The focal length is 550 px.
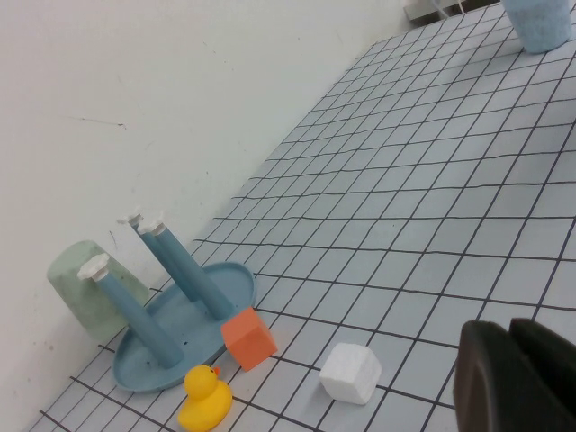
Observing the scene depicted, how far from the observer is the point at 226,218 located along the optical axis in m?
0.840

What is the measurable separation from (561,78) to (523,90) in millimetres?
43

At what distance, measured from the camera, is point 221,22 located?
0.867m

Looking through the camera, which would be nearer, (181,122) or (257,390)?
(257,390)

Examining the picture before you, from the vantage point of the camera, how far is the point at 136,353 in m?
0.647

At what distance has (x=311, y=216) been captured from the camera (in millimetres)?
701

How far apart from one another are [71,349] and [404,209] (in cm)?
44.8

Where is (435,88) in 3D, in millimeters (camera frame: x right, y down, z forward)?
(220, -202, 837)

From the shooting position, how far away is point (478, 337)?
0.103 metres

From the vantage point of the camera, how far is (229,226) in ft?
2.655

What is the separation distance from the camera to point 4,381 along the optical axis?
2.091 ft

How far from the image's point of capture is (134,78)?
29.57 inches

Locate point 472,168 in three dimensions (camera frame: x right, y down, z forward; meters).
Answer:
(0.197, -0.057, 0.598)

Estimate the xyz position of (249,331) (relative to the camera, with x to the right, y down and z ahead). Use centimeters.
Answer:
(-3.7, 10.0, 49.6)

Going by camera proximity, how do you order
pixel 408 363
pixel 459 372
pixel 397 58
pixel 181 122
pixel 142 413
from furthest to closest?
pixel 397 58 > pixel 181 122 > pixel 142 413 > pixel 408 363 > pixel 459 372

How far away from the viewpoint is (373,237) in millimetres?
588

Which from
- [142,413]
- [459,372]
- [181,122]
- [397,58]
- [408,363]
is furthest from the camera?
[397,58]

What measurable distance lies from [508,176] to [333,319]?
228 millimetres

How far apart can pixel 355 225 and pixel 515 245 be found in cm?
19.8

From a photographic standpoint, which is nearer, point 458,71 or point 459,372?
point 459,372

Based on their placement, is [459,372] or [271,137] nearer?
[459,372]

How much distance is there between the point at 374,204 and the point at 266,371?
0.245 metres

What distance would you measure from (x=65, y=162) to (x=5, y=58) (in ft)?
0.438
